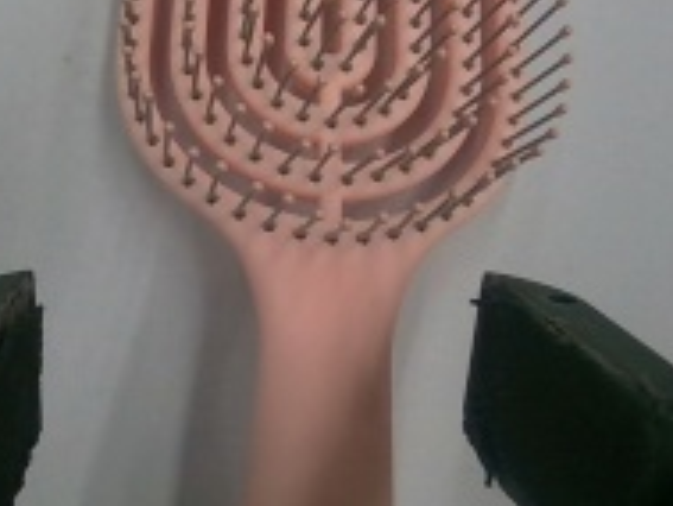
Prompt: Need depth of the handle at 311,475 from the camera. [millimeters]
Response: about 112 mm

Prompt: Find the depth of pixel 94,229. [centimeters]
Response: about 13.6 cm

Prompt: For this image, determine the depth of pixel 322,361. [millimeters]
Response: about 116 mm

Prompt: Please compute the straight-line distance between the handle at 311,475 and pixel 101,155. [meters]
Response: about 0.069 m

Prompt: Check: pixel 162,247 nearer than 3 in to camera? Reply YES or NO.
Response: NO

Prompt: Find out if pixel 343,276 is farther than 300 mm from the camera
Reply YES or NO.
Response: NO

